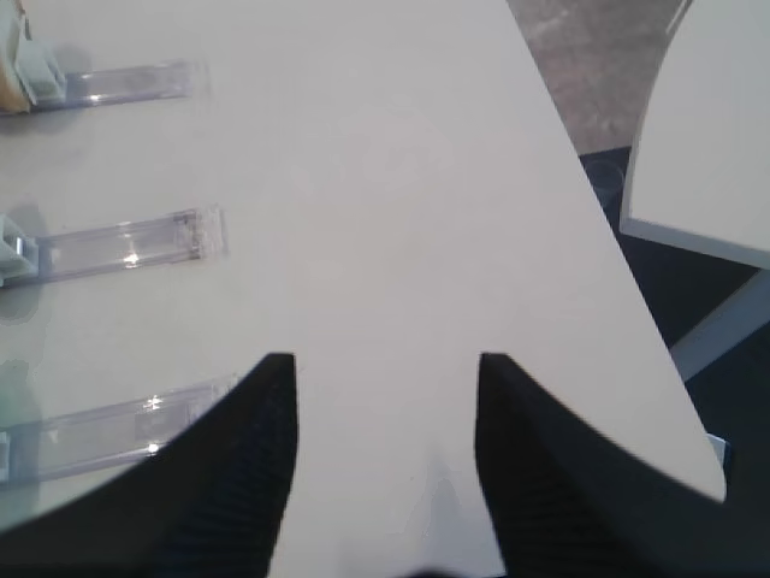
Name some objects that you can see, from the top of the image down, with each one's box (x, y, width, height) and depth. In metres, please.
1. clear plastic strip: [7, 206, 218, 81]; 0.403 m
2. clear plastic strip: [0, 376, 237, 112]; 0.337 m

